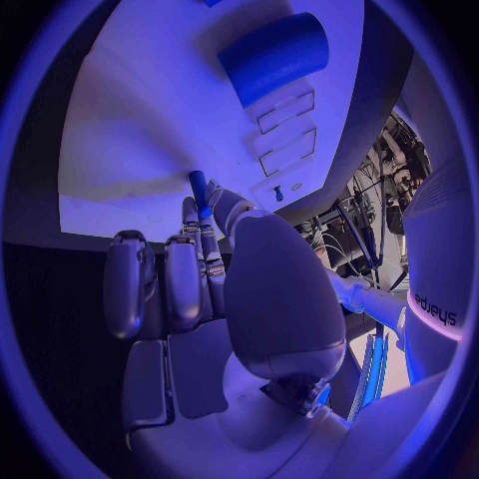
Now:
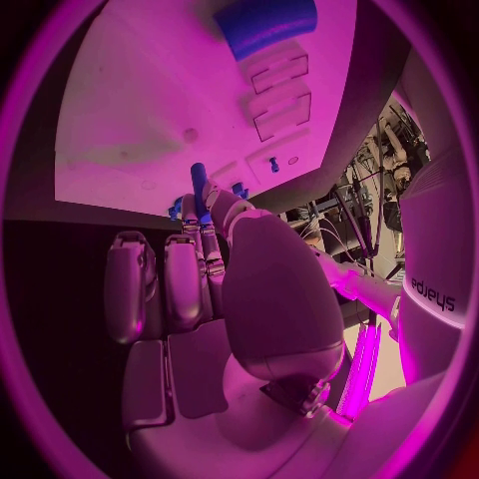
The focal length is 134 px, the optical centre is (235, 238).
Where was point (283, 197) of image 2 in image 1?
[287, 217]
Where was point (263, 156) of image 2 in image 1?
[268, 185]
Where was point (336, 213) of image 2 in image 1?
[339, 223]
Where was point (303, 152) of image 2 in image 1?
[307, 177]
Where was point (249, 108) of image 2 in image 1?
[255, 146]
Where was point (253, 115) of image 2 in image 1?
[259, 154]
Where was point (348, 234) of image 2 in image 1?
[352, 244]
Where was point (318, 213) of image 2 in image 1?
[321, 225]
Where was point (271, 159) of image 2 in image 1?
[276, 188]
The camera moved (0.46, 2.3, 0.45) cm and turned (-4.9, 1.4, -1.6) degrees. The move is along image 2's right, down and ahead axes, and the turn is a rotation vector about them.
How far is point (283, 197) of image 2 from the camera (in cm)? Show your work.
Match in image 1: (287, 217)
Lens distortion: too large to triangulate
Depth by eye ~ 45.1 cm
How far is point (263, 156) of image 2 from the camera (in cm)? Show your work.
Match in image 1: (268, 185)
Lens distortion: too large to triangulate
Depth by eye ~ 20.4 cm
